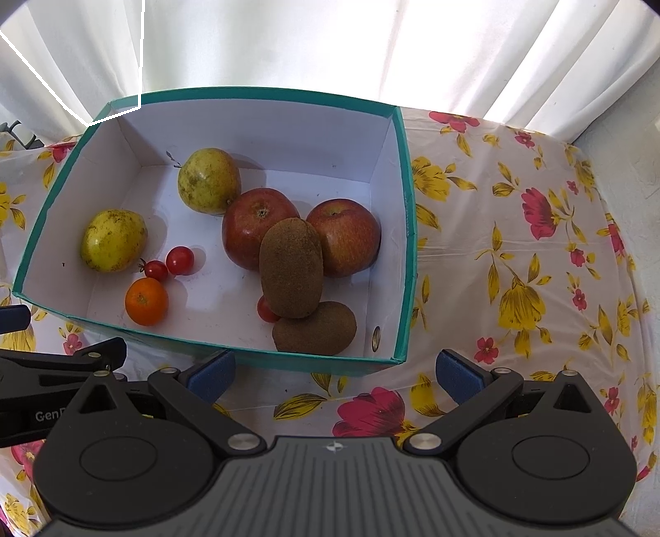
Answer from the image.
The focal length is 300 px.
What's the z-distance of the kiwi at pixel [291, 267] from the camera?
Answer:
8.2 inches
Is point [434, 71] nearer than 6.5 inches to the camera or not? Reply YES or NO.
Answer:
NO
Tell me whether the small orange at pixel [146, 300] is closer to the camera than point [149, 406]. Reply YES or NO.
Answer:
NO
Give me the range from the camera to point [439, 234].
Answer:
12.4 inches
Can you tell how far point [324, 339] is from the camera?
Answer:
9.1 inches
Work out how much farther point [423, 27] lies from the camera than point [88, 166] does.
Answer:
2.1 inches
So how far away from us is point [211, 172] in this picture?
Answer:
9.8 inches
